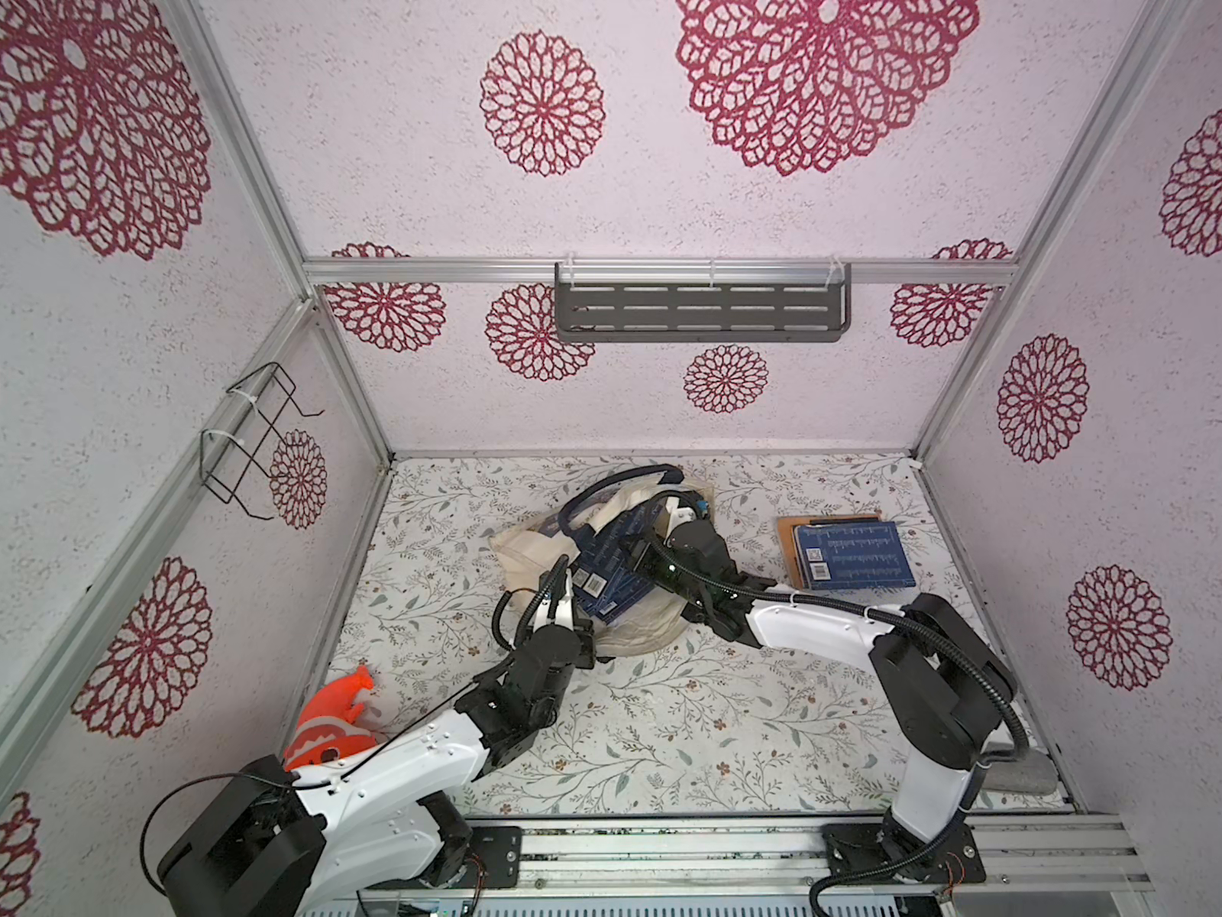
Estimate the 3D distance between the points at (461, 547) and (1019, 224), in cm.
109.4
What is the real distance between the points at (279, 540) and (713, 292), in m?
0.831
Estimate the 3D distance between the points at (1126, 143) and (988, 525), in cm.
61.7
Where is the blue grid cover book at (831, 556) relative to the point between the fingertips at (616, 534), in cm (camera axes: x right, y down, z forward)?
38.5, 4.7, 14.4
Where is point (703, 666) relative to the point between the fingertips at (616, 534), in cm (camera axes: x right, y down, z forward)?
14.2, 21.9, 4.9
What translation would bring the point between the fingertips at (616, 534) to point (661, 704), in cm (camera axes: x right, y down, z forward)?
7.0, 26.5, 0.4
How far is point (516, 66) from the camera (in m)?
0.748
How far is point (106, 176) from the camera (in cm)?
60.8
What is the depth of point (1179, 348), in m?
0.700
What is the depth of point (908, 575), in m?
1.004
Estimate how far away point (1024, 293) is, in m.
0.959
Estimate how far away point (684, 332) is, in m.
0.954
